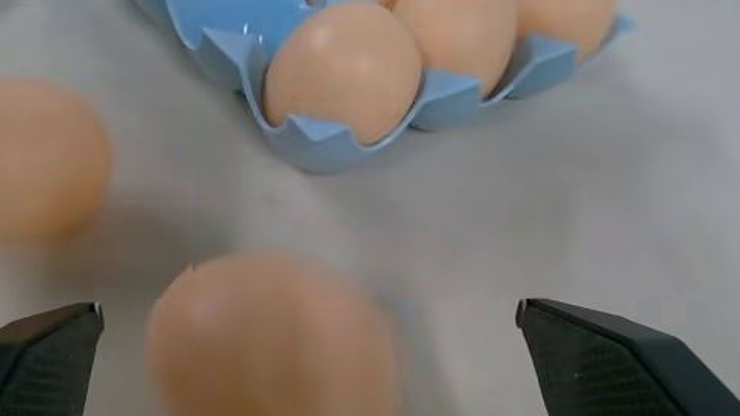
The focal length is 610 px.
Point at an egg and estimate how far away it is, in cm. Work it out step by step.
Location: (8, 157)
Edge pixels: (3, 79), (14, 239)
Size in pixels = √((14 − 3)² + (239 − 79)²) = 160 px
Actual size ≈ 3.7 cm
Distance = focal length × actual size / size in pixels = 610 × 3.7 / 160 = 14.1 cm
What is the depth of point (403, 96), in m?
0.17
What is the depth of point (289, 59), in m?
0.18
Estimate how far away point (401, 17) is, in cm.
19.7
